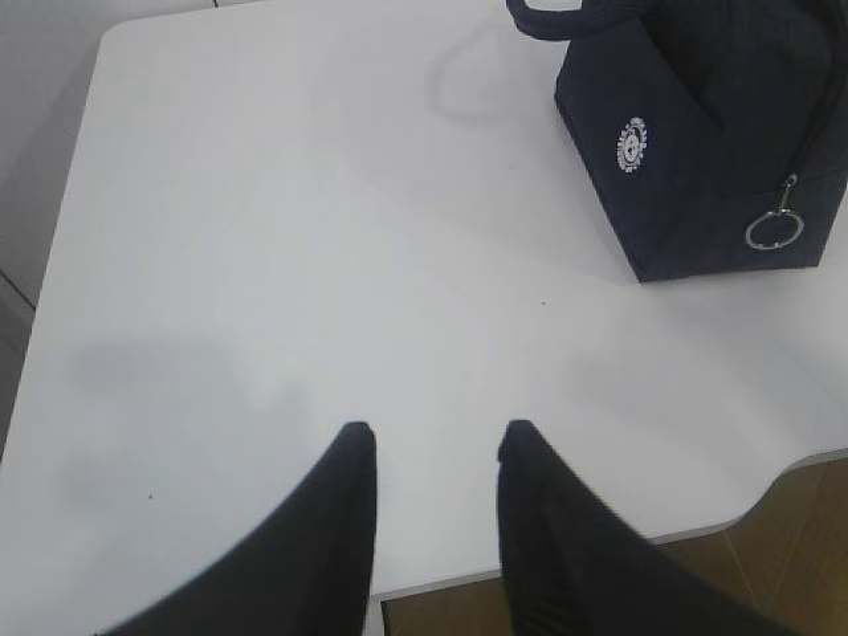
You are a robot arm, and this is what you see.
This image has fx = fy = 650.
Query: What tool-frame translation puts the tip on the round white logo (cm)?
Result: Right: 13 cm, up: 1 cm, forward: 35 cm.
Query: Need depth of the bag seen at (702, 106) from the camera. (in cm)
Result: 36 cm.
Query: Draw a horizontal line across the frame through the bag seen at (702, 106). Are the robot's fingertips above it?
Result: No.
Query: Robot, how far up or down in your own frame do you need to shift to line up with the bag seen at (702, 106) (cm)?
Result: Up: 4 cm.
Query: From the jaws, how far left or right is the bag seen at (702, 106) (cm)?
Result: Right: 15 cm.
